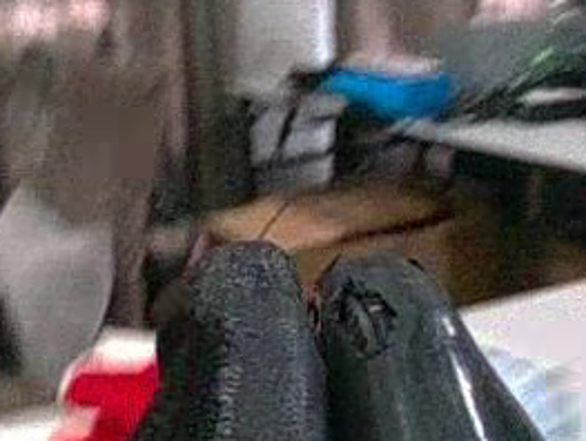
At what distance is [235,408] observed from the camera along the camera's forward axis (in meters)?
0.066

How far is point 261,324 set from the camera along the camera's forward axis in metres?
0.075

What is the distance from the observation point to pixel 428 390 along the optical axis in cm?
6.9

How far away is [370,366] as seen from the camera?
2.87 inches

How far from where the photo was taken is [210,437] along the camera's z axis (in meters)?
0.063
